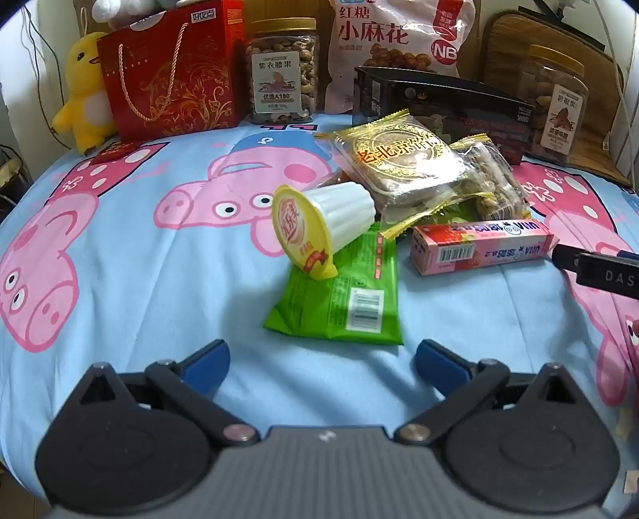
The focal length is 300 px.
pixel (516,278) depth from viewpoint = 0.180 m
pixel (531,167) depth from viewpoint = 0.307 m
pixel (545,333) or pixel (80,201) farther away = Pixel (80,201)
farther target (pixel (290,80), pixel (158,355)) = Pixel (290,80)
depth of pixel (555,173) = 0.305 m
